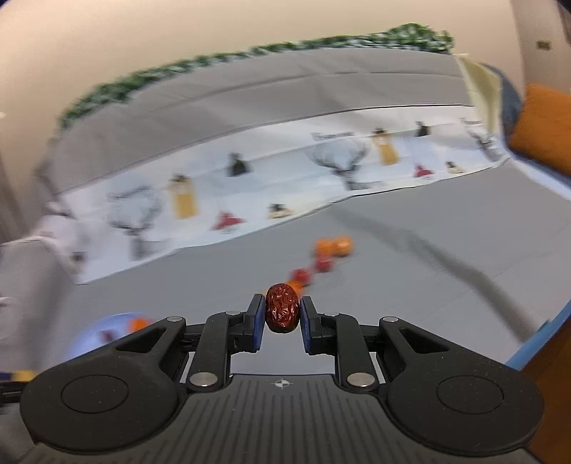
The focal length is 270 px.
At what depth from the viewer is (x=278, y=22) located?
69.1 centimetres

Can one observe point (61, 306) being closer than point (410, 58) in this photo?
Yes

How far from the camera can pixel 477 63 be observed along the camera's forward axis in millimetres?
703

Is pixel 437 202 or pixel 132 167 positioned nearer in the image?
pixel 437 202

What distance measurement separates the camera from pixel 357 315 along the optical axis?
0.360m

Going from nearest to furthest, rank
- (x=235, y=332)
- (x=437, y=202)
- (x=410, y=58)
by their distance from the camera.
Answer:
(x=235, y=332) → (x=437, y=202) → (x=410, y=58)

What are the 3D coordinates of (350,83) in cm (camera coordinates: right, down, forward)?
(20.5, -47.2, 69.0)

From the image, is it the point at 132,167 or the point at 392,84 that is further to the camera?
the point at 392,84

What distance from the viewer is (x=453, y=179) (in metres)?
0.677

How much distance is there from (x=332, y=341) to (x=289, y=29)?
980 millimetres

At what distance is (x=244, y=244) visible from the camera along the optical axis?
585mm

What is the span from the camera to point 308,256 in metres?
0.509

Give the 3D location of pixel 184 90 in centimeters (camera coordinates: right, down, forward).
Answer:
(-27.5, -41.8, 62.7)

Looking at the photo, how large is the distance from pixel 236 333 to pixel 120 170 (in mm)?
738

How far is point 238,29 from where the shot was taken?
680 mm

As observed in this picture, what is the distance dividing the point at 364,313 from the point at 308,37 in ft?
2.930

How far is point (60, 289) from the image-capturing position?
46.5 cm

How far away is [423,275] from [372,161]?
451mm

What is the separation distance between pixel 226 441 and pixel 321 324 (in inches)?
2.69

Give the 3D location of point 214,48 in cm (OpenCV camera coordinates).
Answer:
(-22.7, -63.1, 69.5)

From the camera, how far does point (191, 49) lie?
677mm

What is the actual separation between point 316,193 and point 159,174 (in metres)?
0.434

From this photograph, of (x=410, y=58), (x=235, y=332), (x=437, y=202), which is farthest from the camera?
(x=410, y=58)
